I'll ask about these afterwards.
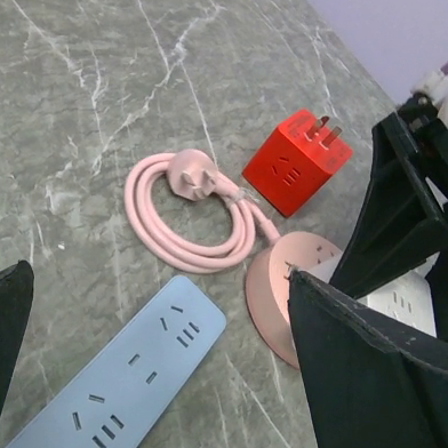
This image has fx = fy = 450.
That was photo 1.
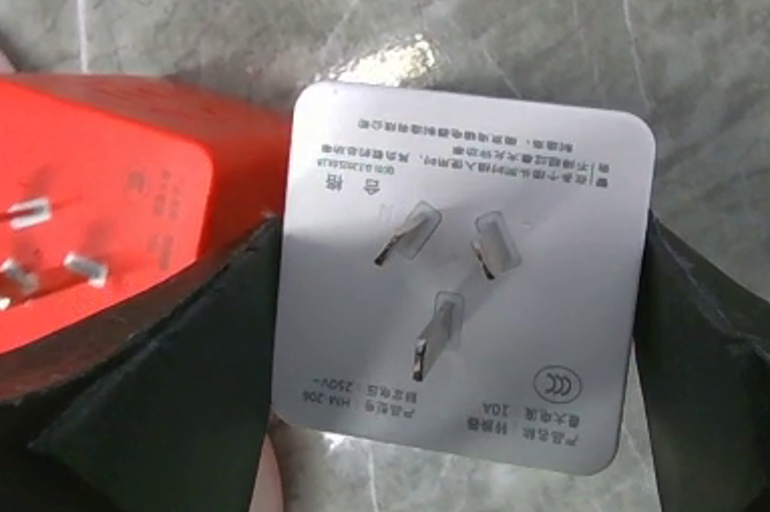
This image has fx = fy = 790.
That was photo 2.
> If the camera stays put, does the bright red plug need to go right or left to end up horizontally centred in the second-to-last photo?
left
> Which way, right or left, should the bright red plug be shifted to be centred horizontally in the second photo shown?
right
